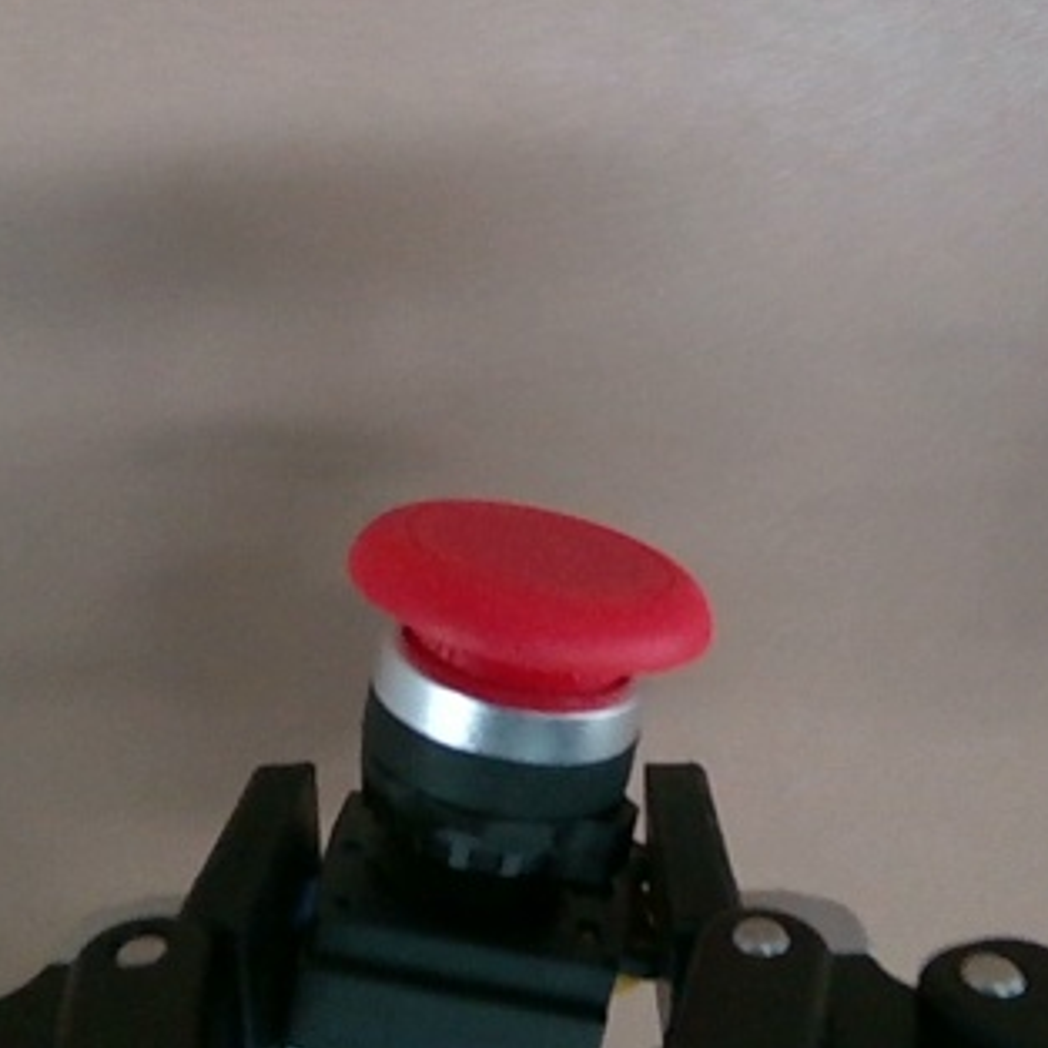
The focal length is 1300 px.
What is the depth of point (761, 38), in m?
0.239
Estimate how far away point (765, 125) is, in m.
0.242
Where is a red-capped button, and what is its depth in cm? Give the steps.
Pixel: (537, 607)
Edges: (353, 573), (708, 644)
Span in pixels = sqrt((708 - 353)^2 + (644 - 573)^2) = 362 px
True span: about 3.6 cm
Depth = focal length * true span / span in pixels = 1300 * 3.6 / 362 = 12.9 cm
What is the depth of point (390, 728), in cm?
12.9
